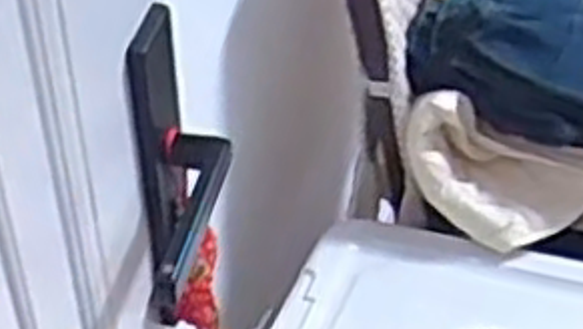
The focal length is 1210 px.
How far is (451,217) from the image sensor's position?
1269 millimetres

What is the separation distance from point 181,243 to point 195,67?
1134 mm

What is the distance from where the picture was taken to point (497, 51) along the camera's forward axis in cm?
121.7

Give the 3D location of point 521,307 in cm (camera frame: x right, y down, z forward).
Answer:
(22.6, 14.1, 120.1)

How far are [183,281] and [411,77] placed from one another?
1.833ft

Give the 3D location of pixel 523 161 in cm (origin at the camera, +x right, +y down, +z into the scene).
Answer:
(24.0, -0.3, 127.3)

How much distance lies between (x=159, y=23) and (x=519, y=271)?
2.217ft

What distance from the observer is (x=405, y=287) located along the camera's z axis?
122.4 cm

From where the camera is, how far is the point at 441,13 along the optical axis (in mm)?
1247

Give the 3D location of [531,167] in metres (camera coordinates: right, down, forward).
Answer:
(0.249, 0.004, 1.277)

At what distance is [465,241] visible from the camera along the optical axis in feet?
4.182

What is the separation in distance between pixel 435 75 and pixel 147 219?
0.597 metres

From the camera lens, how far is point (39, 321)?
1.878 feet

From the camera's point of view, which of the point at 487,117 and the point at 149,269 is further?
the point at 487,117

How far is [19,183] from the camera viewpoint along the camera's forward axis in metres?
0.523

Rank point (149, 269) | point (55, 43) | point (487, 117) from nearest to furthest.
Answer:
point (55, 43)
point (149, 269)
point (487, 117)

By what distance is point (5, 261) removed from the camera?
525 mm

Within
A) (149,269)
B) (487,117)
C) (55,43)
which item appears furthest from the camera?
(487,117)

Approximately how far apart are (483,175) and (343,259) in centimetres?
17.5

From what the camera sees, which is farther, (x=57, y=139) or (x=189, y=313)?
(x=189, y=313)

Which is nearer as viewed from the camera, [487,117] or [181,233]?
[181,233]

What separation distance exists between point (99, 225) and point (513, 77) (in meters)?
0.666

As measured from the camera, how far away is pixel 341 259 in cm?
126.4
